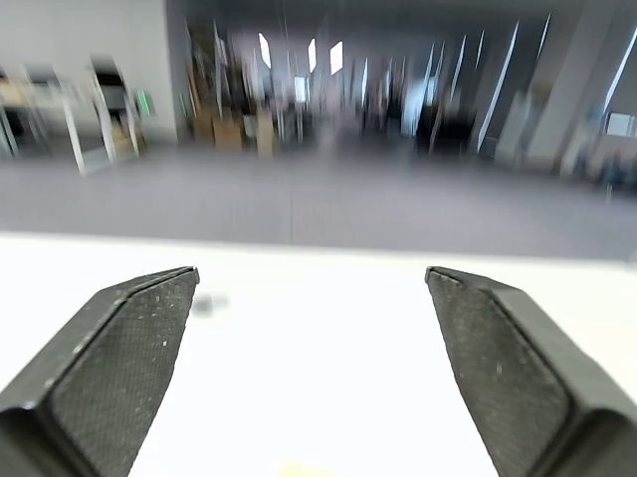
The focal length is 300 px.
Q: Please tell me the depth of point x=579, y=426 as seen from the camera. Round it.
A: About 10 centimeters.
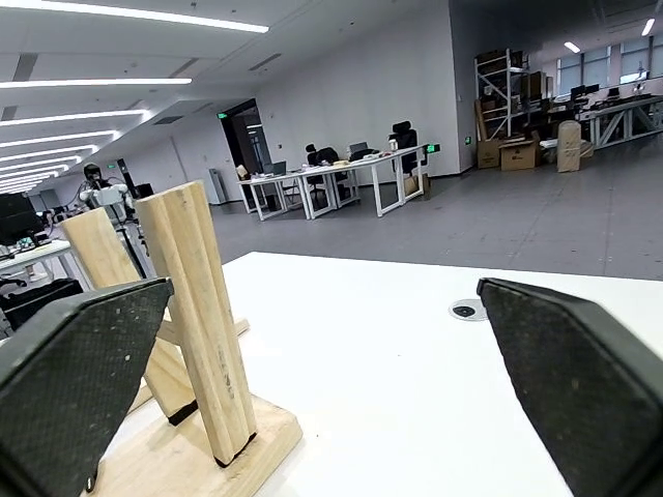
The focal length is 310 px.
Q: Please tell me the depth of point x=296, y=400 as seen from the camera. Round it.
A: About 33 centimeters.
